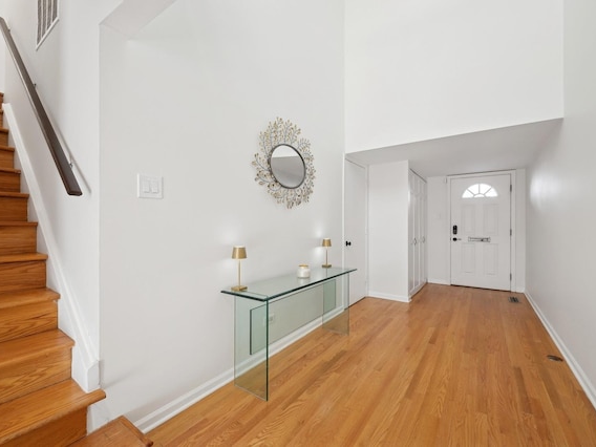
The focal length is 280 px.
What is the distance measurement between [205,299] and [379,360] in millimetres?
1606

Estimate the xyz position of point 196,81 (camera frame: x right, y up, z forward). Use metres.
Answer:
(-0.70, 0.99, 1.97)

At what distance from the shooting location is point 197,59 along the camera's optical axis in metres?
1.99

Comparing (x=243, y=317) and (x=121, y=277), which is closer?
(x=121, y=277)

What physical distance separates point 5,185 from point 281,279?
7.50 feet

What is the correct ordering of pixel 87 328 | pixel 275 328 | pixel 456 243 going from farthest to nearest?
1. pixel 456 243
2. pixel 275 328
3. pixel 87 328

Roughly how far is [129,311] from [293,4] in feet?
10.7

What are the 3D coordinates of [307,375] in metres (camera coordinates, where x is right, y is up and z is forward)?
(0.09, -1.22, 2.24)

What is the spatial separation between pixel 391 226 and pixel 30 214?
4133 mm

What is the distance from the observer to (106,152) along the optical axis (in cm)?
152

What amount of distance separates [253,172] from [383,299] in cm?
310

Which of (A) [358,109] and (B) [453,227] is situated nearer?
(A) [358,109]

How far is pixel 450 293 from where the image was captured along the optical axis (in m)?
4.74

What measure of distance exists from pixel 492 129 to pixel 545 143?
0.98 meters

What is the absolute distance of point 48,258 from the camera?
6.21 feet

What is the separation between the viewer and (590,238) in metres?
1.89

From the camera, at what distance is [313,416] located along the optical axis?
176 cm

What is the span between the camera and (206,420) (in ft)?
5.74

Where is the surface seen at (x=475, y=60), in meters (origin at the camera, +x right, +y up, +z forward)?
(1.92, 1.76, 2.94)

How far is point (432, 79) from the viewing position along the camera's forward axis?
3.18 m

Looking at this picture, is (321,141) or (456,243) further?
(456,243)

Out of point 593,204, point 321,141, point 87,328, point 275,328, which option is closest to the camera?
point 87,328

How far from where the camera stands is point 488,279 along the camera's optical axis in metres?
5.00
